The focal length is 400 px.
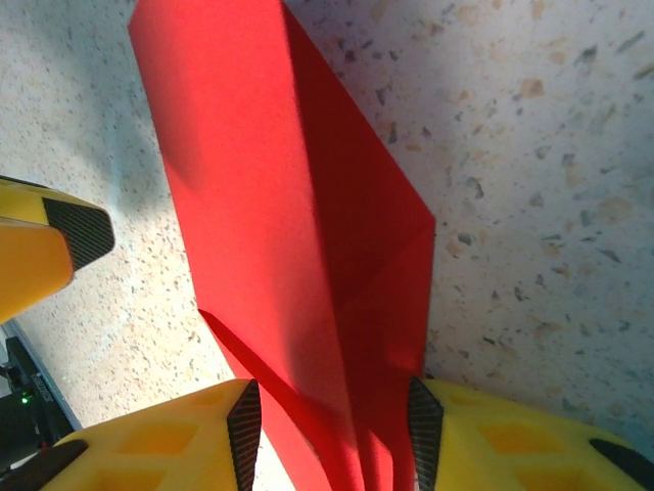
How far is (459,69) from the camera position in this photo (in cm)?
7.6

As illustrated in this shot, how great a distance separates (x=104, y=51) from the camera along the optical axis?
0.168 meters

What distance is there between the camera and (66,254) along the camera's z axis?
104 millimetres

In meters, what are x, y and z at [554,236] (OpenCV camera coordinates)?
(0.041, -0.002, 0.071)

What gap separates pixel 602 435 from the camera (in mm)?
63

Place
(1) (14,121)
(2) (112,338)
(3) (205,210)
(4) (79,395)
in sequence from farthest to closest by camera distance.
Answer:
(4) (79,395) > (1) (14,121) > (2) (112,338) > (3) (205,210)

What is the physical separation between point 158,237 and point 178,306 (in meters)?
0.030

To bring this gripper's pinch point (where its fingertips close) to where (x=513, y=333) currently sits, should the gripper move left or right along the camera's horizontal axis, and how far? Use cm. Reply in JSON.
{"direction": "right", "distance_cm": 3.6}

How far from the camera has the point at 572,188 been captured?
2.67 inches

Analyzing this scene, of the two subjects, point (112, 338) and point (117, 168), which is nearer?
point (117, 168)

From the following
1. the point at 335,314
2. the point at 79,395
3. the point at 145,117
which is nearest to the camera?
the point at 335,314

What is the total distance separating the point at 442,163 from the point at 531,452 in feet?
0.177

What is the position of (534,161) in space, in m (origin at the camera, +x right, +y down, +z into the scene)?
(0.037, -0.016, 0.071)

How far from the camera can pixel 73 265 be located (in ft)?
0.349

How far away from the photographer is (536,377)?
78 millimetres

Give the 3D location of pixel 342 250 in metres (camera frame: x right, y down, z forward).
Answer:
(0.003, 0.000, 0.080)

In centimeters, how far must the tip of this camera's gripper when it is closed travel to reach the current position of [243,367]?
4.0

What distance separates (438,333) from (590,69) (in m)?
0.058

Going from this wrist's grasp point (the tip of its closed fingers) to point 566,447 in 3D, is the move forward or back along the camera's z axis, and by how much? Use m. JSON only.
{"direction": "back", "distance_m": 0.033}

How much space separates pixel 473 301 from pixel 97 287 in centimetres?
22.6

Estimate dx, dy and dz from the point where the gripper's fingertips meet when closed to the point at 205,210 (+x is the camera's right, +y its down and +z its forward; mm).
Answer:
(-39, -47, 29)

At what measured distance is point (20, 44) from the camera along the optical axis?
23.4cm

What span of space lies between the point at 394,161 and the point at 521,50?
0.103 feet

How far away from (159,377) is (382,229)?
168mm

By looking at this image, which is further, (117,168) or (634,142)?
(117,168)

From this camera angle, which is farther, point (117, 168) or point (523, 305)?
point (117, 168)

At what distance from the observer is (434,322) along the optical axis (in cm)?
9.1
